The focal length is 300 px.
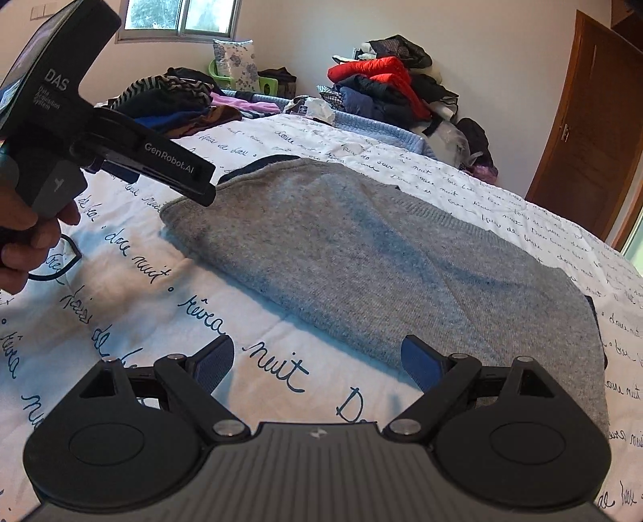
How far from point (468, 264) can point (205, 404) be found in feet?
0.82

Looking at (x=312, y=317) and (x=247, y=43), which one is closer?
(x=312, y=317)

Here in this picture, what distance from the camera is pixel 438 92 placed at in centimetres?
167.3

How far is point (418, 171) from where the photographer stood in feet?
1.83

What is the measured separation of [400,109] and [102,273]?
6.027ft

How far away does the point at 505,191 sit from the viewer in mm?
608

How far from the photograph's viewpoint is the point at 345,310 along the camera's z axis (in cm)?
20.0

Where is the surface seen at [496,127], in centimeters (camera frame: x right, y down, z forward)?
(140.0, -111.7, 189.2)

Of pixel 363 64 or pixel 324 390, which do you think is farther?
pixel 363 64

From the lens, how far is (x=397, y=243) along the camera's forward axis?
0.844 ft

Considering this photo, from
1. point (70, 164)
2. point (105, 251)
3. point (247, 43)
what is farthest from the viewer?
point (247, 43)

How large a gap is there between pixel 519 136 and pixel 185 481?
8.639ft

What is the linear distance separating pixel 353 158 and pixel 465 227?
28.1 centimetres

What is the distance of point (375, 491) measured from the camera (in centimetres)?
3.9

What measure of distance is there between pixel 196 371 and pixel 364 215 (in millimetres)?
222

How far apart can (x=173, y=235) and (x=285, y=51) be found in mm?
2962

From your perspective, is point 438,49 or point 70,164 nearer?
point 70,164

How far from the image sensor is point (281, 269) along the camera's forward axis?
8.70 inches

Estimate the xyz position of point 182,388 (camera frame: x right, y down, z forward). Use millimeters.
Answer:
(-37, 32, 71)

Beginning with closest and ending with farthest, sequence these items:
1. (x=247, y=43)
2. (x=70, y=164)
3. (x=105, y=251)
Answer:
1. (x=70, y=164)
2. (x=105, y=251)
3. (x=247, y=43)

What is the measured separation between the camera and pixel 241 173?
0.31 metres

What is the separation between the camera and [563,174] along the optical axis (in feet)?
5.71

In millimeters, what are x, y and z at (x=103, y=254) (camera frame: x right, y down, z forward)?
(-179, -12, 204)
